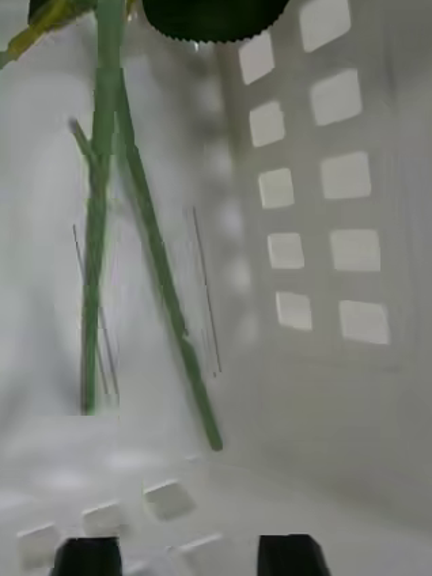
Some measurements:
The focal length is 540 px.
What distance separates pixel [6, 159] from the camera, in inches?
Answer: 7.5in, roughly.
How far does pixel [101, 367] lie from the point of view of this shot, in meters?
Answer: Looks like 0.211m.
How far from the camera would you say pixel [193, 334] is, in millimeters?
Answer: That's 227mm.
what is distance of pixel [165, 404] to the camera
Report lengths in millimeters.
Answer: Depth: 224mm.
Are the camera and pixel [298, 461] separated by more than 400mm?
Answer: No
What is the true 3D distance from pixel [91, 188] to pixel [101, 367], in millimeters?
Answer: Straight line: 71mm.
